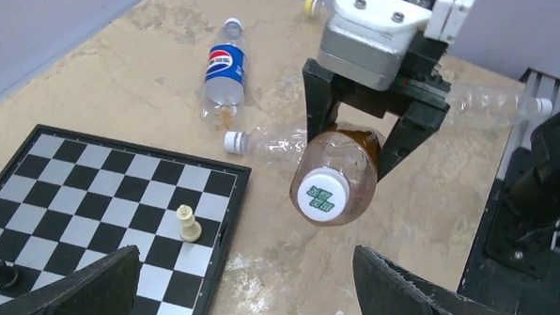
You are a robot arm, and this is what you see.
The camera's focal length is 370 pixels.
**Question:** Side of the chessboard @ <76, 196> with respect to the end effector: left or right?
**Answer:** Left.

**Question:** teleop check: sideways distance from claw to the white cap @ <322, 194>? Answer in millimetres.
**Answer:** 43 mm to the right.

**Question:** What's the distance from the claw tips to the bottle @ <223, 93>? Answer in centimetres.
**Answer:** 41.2 cm.

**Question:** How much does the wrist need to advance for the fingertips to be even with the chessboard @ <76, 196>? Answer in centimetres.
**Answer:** 22.3 cm.

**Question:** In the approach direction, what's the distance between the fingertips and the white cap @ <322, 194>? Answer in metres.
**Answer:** 0.064 m.

